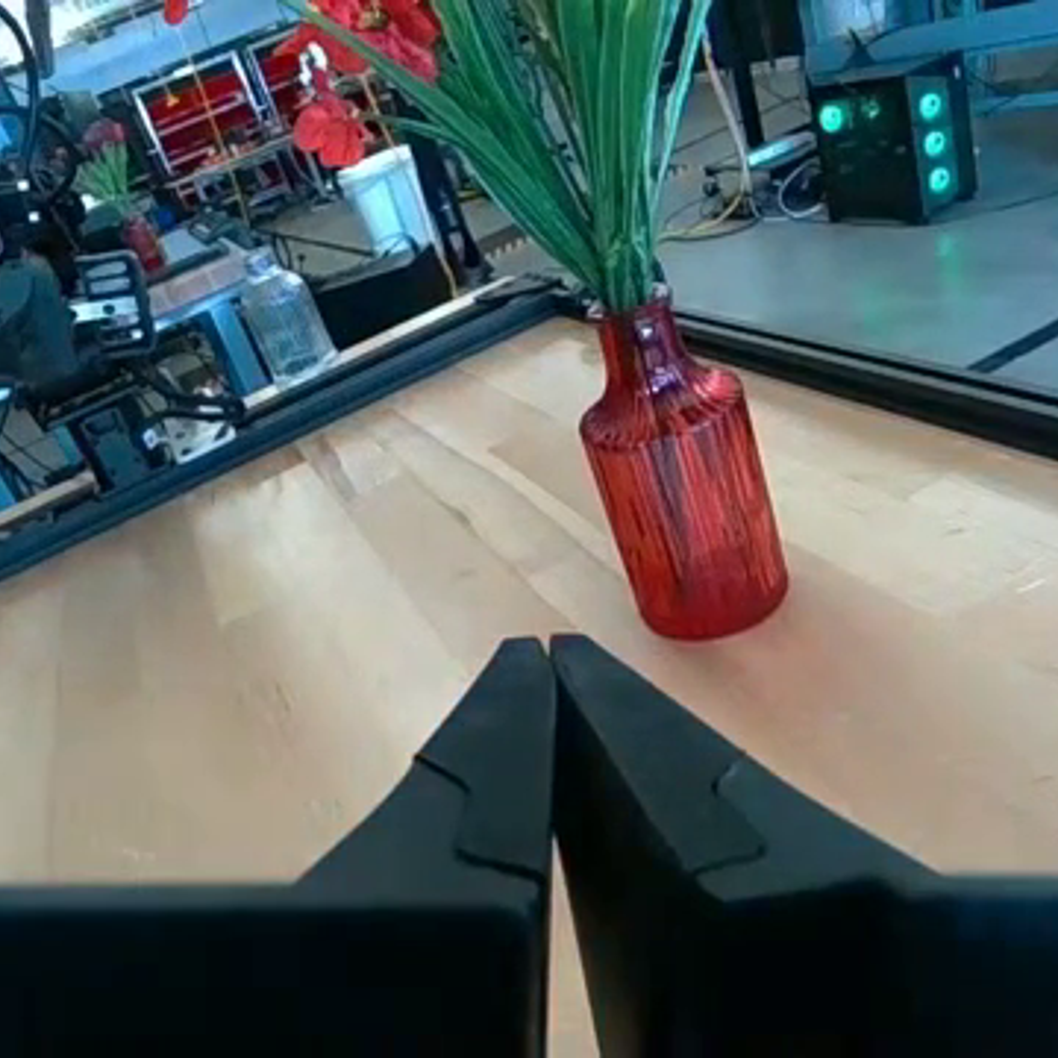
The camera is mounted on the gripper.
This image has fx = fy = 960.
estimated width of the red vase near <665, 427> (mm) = 57
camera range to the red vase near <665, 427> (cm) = 34
